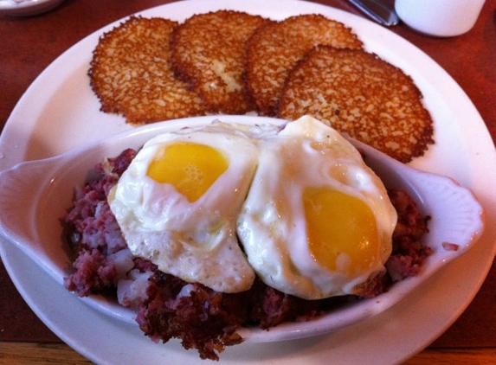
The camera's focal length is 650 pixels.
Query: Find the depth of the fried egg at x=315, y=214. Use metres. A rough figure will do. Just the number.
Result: 0.30
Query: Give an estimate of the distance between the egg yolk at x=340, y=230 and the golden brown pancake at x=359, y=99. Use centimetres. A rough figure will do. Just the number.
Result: 15
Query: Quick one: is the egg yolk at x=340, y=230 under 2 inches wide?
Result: yes
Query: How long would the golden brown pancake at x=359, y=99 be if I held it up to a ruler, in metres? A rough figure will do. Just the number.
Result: 0.10
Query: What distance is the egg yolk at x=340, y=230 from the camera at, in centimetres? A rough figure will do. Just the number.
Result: 29
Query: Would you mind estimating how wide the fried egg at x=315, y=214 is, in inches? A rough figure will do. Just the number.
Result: 3
